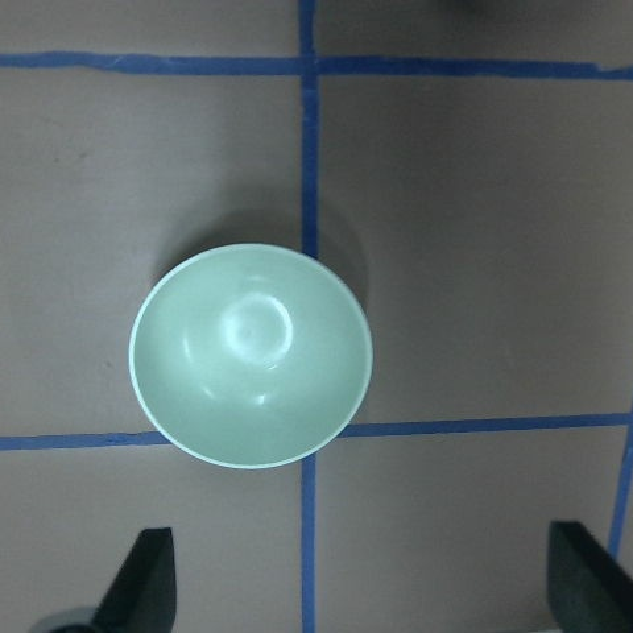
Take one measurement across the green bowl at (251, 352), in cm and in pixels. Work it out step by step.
Physical span ≈ 13.5 cm
Edge pixels: (129, 356), (371, 356)
Span in the image = 371 − 129 = 242 px
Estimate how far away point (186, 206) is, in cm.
36.9
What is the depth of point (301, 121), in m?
0.362
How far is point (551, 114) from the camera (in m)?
0.376
